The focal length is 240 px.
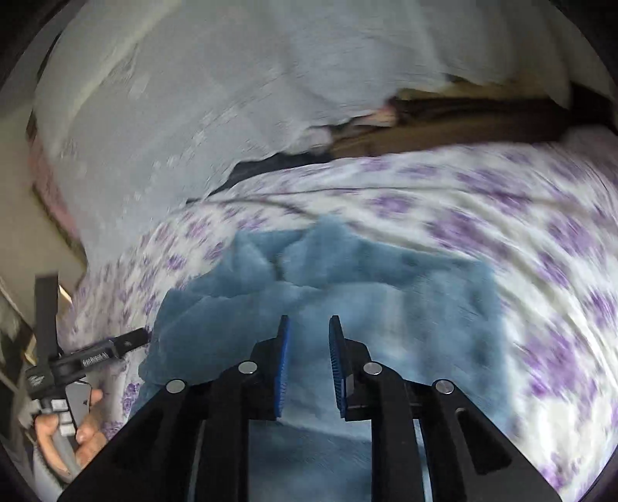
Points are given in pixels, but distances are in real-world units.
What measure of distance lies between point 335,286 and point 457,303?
10.3 cm

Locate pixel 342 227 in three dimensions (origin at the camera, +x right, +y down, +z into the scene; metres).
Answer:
(0.035, -0.040, 0.264)

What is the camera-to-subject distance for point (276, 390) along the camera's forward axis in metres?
0.073

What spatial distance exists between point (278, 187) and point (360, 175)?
0.497 ft

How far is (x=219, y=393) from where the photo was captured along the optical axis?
6.3 centimetres

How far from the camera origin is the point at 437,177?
255 millimetres

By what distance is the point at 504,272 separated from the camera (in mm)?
166

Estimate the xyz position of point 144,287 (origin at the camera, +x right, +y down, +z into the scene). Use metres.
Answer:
(-0.338, 0.051, 0.398)

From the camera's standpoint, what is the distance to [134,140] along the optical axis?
51.1cm

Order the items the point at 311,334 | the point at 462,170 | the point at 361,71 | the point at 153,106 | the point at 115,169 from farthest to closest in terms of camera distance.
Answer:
the point at 115,169 > the point at 153,106 > the point at 361,71 > the point at 462,170 > the point at 311,334

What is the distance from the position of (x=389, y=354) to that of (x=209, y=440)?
0.437ft

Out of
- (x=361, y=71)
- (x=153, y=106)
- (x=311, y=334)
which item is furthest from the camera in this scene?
(x=153, y=106)

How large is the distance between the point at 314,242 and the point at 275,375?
0.650ft

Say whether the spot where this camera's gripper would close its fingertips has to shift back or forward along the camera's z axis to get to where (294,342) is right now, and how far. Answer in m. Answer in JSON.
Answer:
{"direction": "forward", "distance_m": 0.047}

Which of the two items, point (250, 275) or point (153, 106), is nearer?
point (250, 275)

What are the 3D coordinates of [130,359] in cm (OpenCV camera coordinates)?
(-27.3, 14.6, 26.1)

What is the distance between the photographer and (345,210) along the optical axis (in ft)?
1.010

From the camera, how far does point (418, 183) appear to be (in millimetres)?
267

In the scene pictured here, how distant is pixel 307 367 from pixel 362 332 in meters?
0.047

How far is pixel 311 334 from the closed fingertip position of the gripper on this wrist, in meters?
0.049

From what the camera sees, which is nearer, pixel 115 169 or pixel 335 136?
pixel 335 136

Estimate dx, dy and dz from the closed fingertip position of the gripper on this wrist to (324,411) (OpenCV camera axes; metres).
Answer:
(0.008, 0.063, 0.009)

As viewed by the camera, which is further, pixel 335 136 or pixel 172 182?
pixel 172 182

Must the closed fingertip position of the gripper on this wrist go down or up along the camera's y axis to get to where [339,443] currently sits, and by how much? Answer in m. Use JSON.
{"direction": "down", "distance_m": 0.077}

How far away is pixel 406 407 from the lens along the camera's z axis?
57mm

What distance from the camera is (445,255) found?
0.197 metres

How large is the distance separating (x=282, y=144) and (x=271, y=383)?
0.568 metres
